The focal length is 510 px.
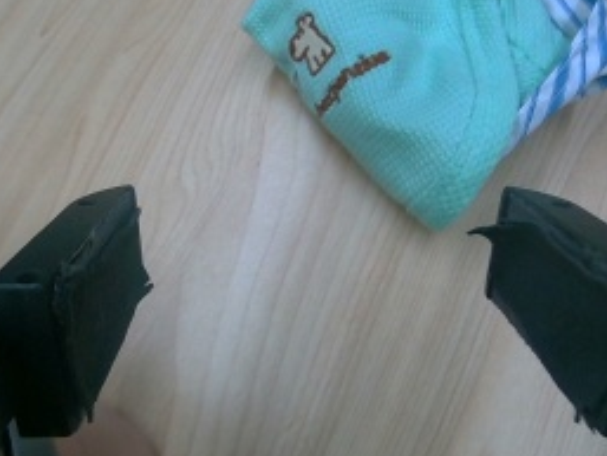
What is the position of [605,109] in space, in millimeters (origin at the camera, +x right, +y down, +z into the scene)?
(120, -47, 208)

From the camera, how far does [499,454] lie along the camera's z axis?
175 millimetres

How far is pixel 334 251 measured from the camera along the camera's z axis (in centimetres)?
21.1

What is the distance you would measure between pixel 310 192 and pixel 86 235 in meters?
0.145

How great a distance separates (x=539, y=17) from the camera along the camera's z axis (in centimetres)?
20.0

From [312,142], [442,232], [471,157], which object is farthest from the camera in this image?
[312,142]

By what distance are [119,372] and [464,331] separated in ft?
0.458

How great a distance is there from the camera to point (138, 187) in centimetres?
24.1

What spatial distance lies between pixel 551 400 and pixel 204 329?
0.131 m

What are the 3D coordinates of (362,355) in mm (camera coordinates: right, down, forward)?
(22, 48, 195)

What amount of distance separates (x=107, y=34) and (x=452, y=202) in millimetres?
214

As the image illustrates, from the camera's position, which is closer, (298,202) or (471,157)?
(471,157)

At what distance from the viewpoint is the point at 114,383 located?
210mm

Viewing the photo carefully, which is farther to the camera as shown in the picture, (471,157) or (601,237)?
(471,157)

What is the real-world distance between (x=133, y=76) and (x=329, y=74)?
12.3 cm

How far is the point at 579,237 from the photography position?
84 millimetres

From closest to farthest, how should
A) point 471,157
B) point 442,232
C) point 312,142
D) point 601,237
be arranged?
point 601,237, point 471,157, point 442,232, point 312,142

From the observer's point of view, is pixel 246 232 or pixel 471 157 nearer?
pixel 471 157

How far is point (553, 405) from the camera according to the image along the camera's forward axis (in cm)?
17.7

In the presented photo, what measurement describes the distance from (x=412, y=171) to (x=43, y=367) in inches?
5.52

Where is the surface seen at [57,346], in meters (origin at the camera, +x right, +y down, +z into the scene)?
(-0.035, 0.017, 0.071)

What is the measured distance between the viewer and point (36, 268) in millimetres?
73

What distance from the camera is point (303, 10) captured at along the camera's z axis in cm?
20.3
